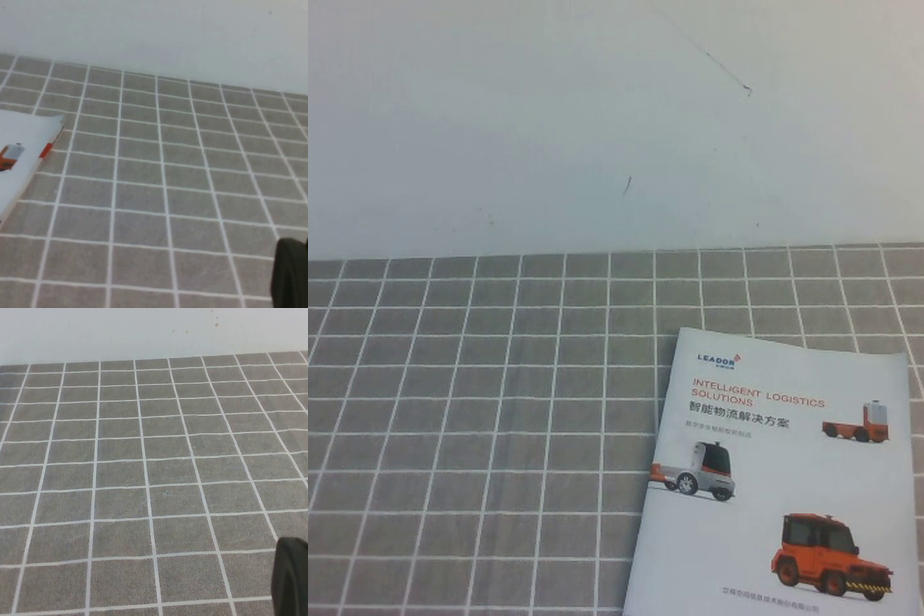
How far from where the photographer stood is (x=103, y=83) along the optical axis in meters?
0.53

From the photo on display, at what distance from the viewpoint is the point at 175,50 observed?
55.5 centimetres

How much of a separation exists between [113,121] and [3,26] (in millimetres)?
212

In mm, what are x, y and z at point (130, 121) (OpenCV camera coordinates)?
(-29, -39, 463)

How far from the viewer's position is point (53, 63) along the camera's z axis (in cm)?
54.9

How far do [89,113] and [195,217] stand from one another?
0.19 m

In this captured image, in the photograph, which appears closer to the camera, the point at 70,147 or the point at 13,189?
the point at 13,189

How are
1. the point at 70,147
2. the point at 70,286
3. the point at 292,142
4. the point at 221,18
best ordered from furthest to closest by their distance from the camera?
the point at 221,18 → the point at 292,142 → the point at 70,147 → the point at 70,286

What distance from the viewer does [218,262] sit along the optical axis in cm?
31.0

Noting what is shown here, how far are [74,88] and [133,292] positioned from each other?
0.30 m

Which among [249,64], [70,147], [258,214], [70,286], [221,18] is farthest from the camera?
[249,64]

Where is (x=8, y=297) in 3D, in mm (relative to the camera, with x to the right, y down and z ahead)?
(-96, 94, 255)

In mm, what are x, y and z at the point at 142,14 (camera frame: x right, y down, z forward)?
(-16, -184, 521)

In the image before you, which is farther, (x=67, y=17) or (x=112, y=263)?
(x=67, y=17)

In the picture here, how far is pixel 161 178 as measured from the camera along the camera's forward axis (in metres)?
0.38

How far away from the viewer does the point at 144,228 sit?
32.5cm

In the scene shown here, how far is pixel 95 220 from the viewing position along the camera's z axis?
324 millimetres

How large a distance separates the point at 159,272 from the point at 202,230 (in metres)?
0.06

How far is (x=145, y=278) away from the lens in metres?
0.28

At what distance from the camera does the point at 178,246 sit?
31.6 cm

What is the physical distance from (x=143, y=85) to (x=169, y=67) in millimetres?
52
